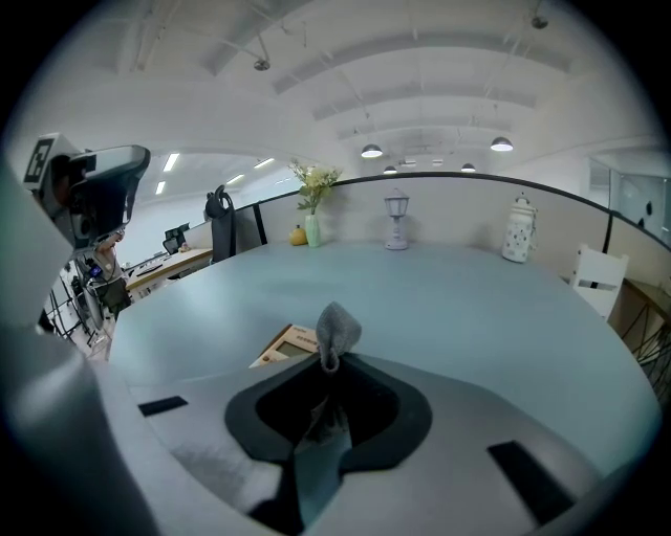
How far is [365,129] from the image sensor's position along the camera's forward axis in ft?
12.21

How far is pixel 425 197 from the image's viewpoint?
1.566 ft

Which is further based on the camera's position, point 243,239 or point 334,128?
point 334,128

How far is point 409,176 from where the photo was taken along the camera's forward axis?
0.48m

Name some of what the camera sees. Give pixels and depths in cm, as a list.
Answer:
- calculator (288, 342): 15.7 cm

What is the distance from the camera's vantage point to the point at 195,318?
24.6cm

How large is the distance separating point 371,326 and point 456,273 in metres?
0.25

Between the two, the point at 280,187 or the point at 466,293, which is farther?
the point at 280,187

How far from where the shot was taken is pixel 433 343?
15.5 centimetres

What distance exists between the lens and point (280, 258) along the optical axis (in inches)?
21.60

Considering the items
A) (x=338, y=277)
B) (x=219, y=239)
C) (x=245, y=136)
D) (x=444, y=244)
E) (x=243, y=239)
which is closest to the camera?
(x=338, y=277)

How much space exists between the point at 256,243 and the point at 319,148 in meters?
4.18

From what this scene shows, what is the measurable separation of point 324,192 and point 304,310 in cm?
47.0

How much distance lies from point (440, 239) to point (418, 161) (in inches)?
235.43

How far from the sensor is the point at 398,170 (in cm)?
486.7

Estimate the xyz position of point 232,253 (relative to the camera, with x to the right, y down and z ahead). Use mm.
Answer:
(-582, -102, 793)

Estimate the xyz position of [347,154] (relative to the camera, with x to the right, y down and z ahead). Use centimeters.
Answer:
(40.9, -410.4, 475.0)

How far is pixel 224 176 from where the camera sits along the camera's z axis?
4.50 m
